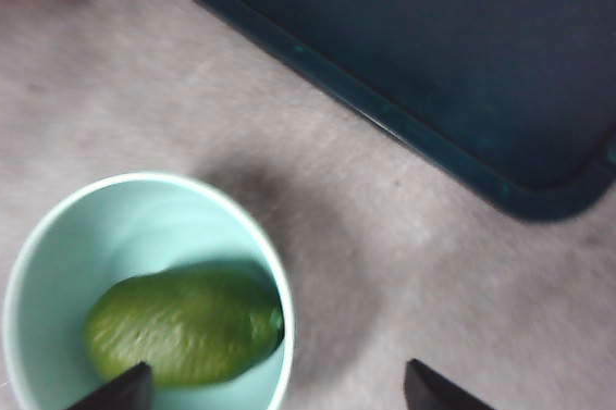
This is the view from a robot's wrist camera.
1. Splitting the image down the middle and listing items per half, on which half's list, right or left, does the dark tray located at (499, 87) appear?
Right.
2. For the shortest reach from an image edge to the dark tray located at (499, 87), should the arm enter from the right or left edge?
Right.
